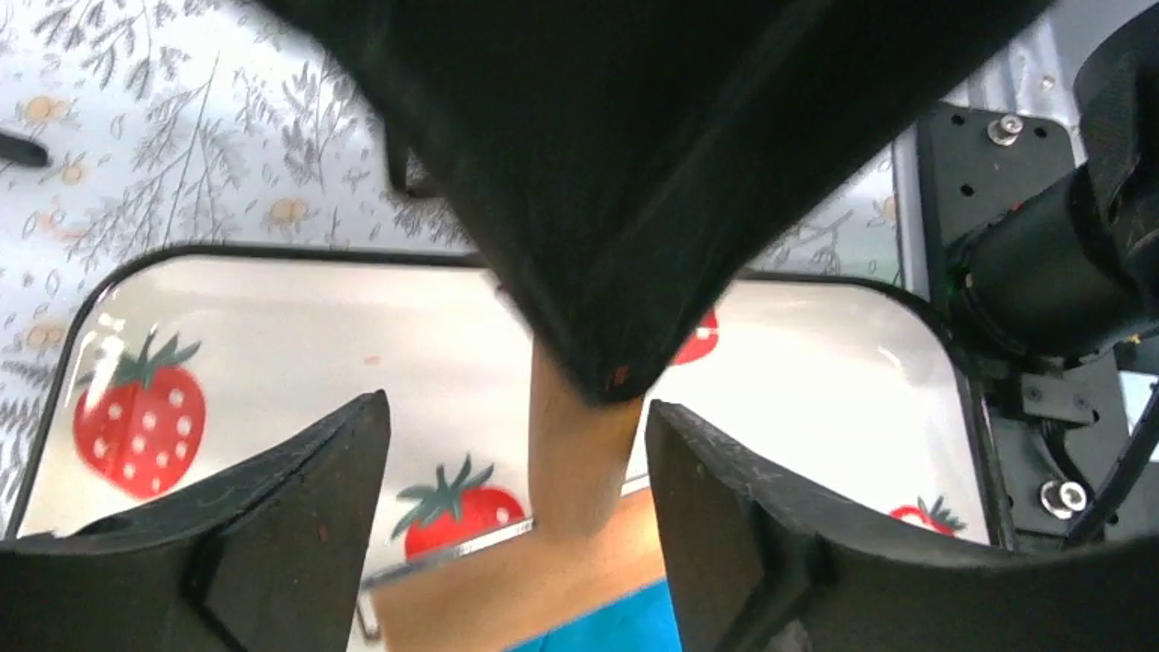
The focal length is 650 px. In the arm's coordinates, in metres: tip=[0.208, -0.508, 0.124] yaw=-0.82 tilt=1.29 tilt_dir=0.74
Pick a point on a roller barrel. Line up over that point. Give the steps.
Roller barrel: at (515, 595)
Spot straight below the gripper: (514, 417)
Offset right in the image: about 0.001 m
Offset up in the image: about -0.037 m
Image right, in the arm's axes = (cos(yaw), sin(yaw)) = (cos(-0.82), sin(-0.82)) = (0.682, -0.731)
Image up, in the arm's axes = (-sin(yaw), cos(yaw)) = (0.731, 0.682)
Move = offset right * image right + offset up * image up = 0.001 * (0.682, -0.731) + (-0.037) * (0.731, 0.682) = (-0.026, -0.026) m
Target = tip + move = (0.208, -0.508) + (-0.026, -0.026) = (0.182, -0.534) m
Length of the move = sqrt((-0.026)^2 + (-0.026)^2) = 0.037 m
Lined up before the move (within 0.02 m)? 0.037 >= 0.02, so no
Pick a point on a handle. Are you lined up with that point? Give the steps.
Handle: at (580, 443)
Spot straight below the gripper: (514, 417)
Offset right in the image: about 0.012 m
Offset up in the image: about -0.012 m
Image right, in the arm's axes = (cos(yaw), sin(yaw)) = (cos(-0.82), sin(-0.82)) = (0.682, -0.731)
Image up, in the arm's axes = (-sin(yaw), cos(yaw)) = (0.731, 0.682)
Move = offset right * image right + offset up * image up = 0.012 * (0.682, -0.731) + (-0.012) * (0.731, 0.682) = (-0.001, -0.017) m
Target = tip + move = (0.208, -0.508) + (-0.001, -0.017) = (0.207, -0.525) m
Length of the move = sqrt((-0.001)^2 + (-0.017)^2) = 0.017 m
Lined up (within 0.02 m)? 0.017 < 0.02, so yes
